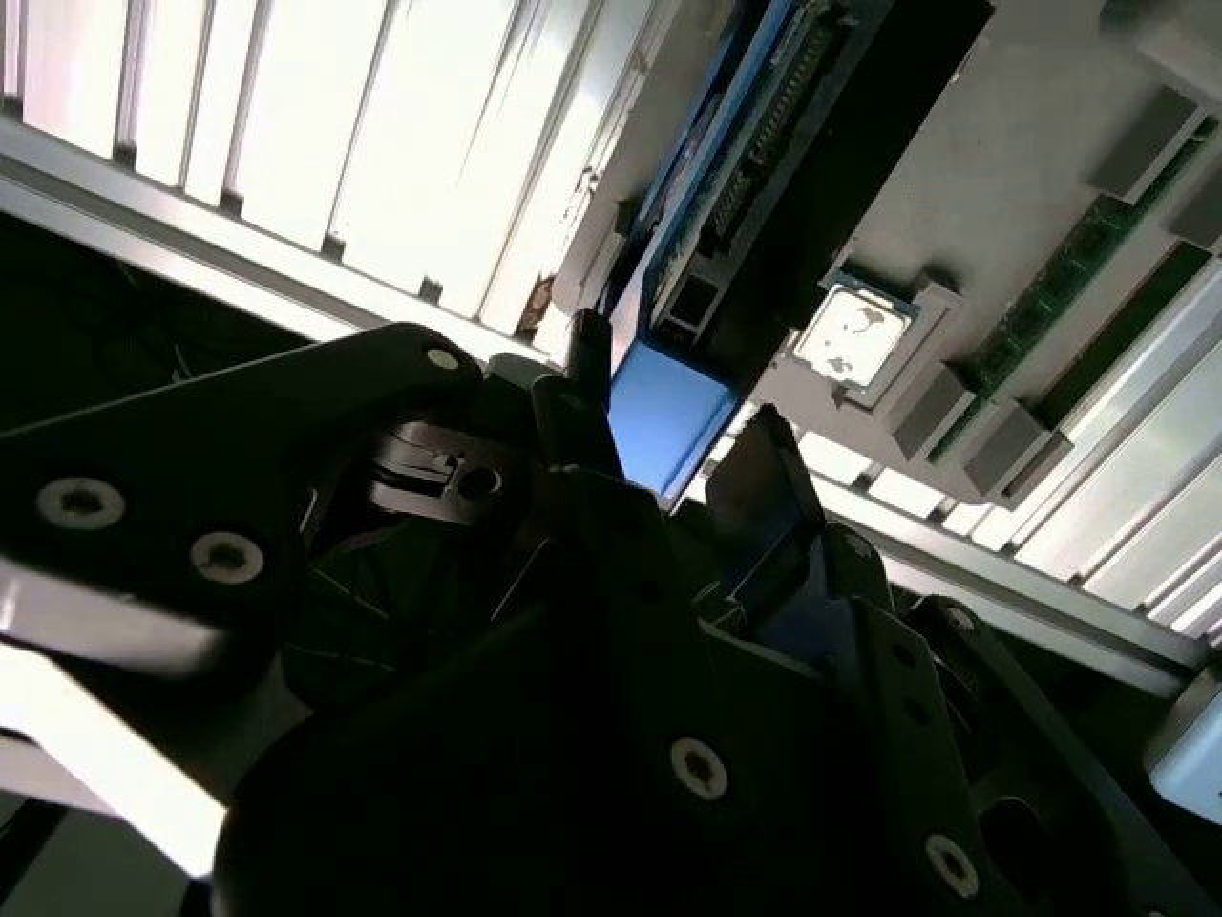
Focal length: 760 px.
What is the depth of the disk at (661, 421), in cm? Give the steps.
Actual size ~ 2.1 cm
Edges: (612, 390), (707, 450)
Size in pixels = sqrt((707 - 612)**2 + (450 - 390)**2) = 112 px
Distance = focal length * actual size / size in pixels = 760 * 2.1 / 112 = 14.2 cm
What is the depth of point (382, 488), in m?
0.103
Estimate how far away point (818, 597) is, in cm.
11.0
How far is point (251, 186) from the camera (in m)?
0.276
